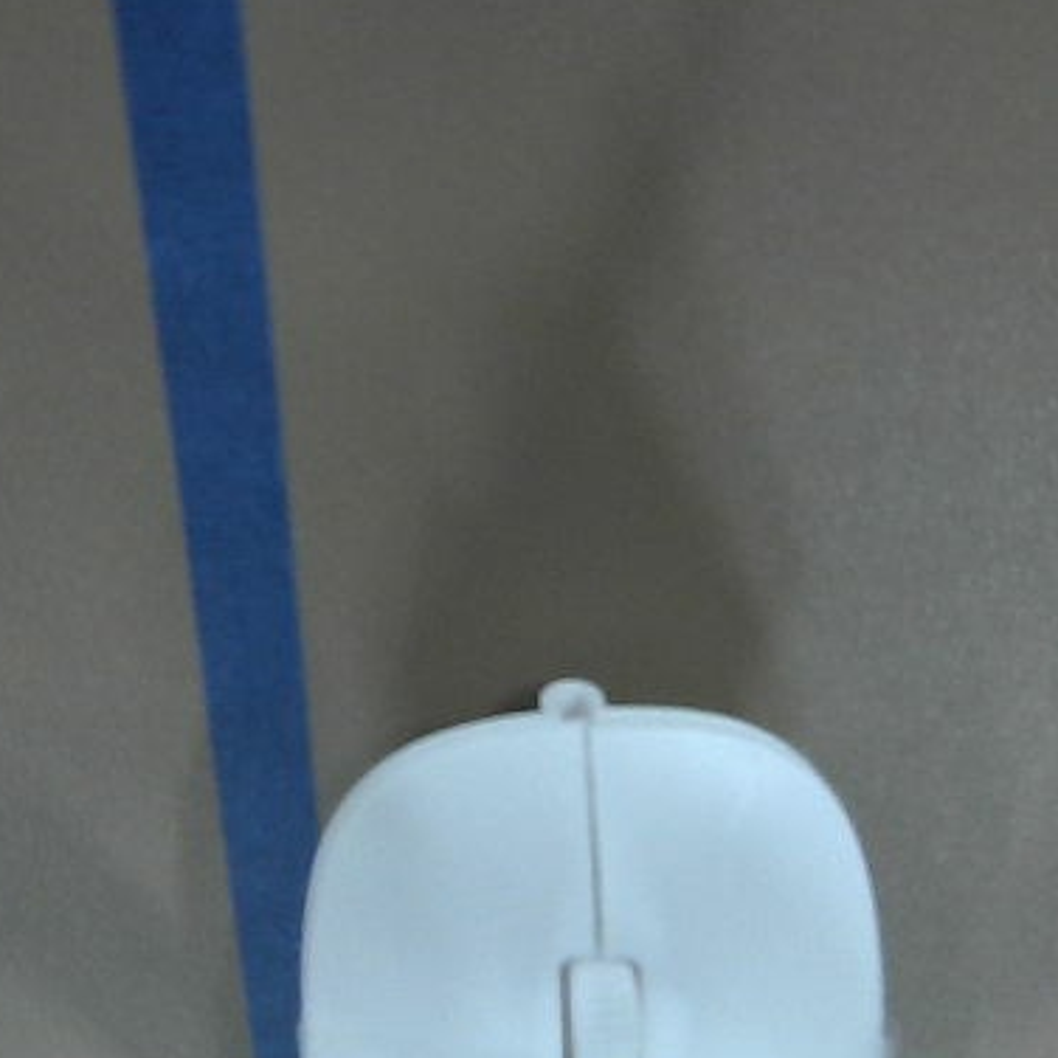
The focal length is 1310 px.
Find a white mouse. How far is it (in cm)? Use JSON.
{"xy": [589, 915], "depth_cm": 12.0}
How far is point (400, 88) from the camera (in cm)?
10.8
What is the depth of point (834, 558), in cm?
13.1
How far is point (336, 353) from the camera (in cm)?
11.7
